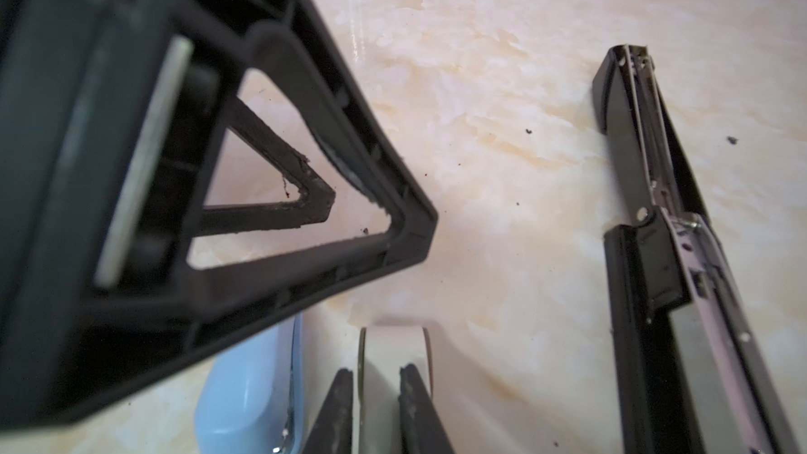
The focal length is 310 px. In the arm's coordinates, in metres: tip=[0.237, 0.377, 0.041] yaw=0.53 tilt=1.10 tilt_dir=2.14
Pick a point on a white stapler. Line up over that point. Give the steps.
White stapler: at (390, 348)
Where the gripper would land: (371, 385)
Error right in the picture ≈ 0.007 m
Error up in the picture ≈ 0.011 m
Picture right, in the arm's axes = (cos(yaw), sin(yaw)) = (cos(0.53), sin(0.53)) = (0.863, 0.506)
Picture up, in the arm's axes = (-sin(yaw), cos(yaw)) = (-0.506, 0.863)
Move = error right × picture right + error up × picture up = 0.007 × (0.863, 0.506) + 0.011 × (-0.506, 0.863) = (0.000, 0.013) m
Target = tip + move = (0.237, 0.377) + (0.000, 0.013) = (0.237, 0.390) m
Length of the move = √(0.000² + 0.013²) = 0.013 m
Lined up before the move (within 0.02 m)? 0.013 < 0.02, so yes
